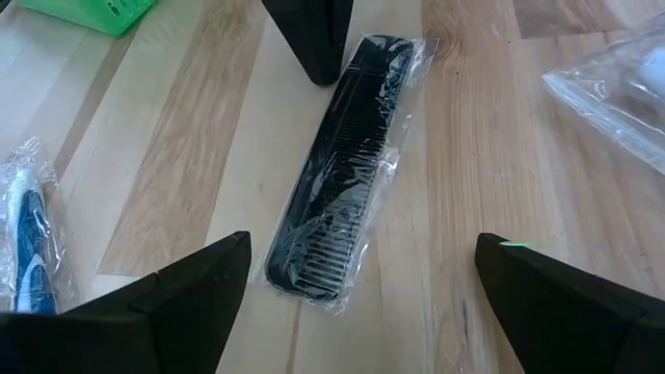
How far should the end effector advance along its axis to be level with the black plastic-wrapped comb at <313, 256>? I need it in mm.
12 mm
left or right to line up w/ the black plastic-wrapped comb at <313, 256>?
Left
